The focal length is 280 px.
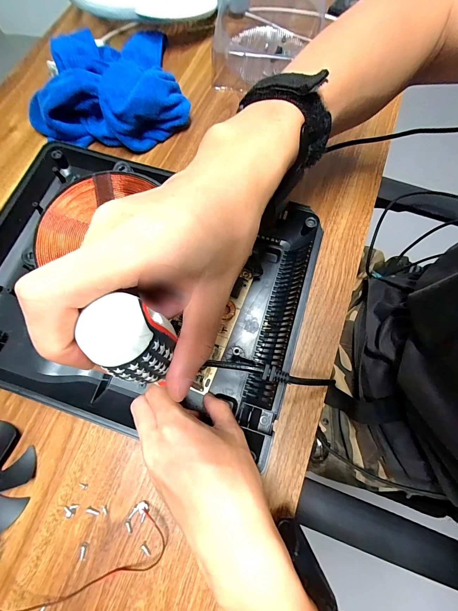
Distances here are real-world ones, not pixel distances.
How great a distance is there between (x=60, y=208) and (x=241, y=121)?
226 millimetres

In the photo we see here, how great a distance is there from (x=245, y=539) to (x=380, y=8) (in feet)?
1.191

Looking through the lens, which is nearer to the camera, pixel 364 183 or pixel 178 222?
pixel 178 222

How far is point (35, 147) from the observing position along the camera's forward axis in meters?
0.421

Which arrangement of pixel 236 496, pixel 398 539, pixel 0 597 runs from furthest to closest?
pixel 398 539
pixel 0 597
pixel 236 496

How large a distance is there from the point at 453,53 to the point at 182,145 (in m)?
0.317

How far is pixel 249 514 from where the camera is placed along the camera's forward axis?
17.8 cm

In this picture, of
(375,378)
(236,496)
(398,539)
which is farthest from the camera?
(375,378)

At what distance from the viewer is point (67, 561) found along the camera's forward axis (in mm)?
260

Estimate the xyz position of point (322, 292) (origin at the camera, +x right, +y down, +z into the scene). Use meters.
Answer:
(0.114, -0.015, 0.343)

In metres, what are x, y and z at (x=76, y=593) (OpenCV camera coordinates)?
(-0.136, 0.258, 0.252)

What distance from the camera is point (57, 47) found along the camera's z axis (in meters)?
0.422

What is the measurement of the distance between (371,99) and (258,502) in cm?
31.0

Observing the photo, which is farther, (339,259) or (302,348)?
(339,259)

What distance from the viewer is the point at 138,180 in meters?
0.305

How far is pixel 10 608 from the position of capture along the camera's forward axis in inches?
9.64

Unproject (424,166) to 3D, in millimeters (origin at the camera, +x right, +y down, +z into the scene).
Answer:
(308, -219, 443)

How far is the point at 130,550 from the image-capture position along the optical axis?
0.262 m

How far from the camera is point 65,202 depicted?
301mm

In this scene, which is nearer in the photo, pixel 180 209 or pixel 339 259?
pixel 180 209

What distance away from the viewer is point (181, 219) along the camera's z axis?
0.124m

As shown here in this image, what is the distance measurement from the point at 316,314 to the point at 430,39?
0.248 metres

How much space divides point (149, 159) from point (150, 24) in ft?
0.850
